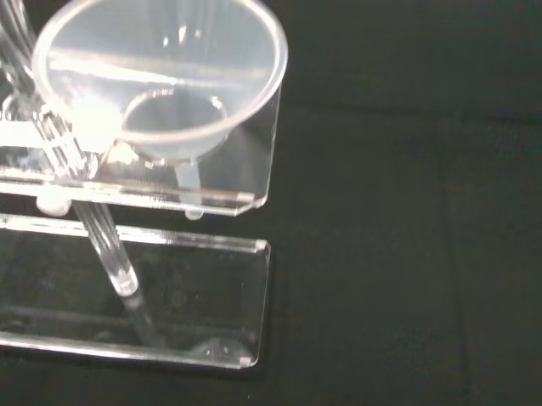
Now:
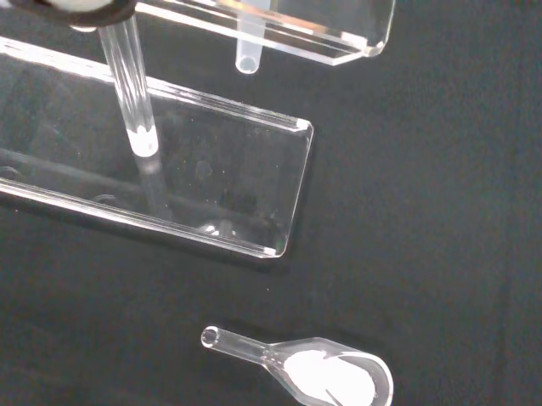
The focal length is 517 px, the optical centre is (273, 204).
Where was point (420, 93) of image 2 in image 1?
[357, 202]
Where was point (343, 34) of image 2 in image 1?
[239, 193]
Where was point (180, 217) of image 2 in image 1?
[163, 342]
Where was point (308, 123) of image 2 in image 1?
[266, 242]
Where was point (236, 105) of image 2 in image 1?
[202, 238]
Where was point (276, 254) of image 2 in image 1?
[251, 362]
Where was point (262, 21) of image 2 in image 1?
[181, 193]
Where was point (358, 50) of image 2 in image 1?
[249, 203]
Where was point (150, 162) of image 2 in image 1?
[134, 298]
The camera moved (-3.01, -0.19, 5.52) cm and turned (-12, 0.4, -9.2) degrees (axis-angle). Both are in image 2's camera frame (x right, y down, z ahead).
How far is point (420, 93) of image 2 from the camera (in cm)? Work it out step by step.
Match in image 1: (357, 202)
Lens distortion: small
Corrected for the turn = (357, 202) rotated by (12, -0.4, 9.2) degrees = (363, 106)
Shift in x = 363 − 420 = -57 px
Pixels from centre = 363 − 273 = 90 px
Depth = (focal length × move right − pixels from centre × move ahead) ÷ shift = (517 × (-3.01) − 90 × 5.52) ÷ (-57) = (-1556.17 − 496.8) ÷ (-57) = -2052.97 ÷ (-57) = 36.0 cm
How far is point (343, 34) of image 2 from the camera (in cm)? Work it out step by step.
Match in image 1: (239, 193)
Lens distortion: small
Corrected for the turn = (239, 193) rotated by (12, -0.4, 9.2) degrees = (246, 77)
Shift in x = 246 − 343 = -97 px
Pixels from centre = 246 − 273 = -27 px
Depth = (focal length × move right − pixels from centre × move ahead) ÷ shift = (517 × (-3.01) − (-27) × 5.52) ÷ (-97) = (-1556.17 − (-149.04)) ÷ (-97) = -1407.13 ÷ (-97) = 14.5 cm
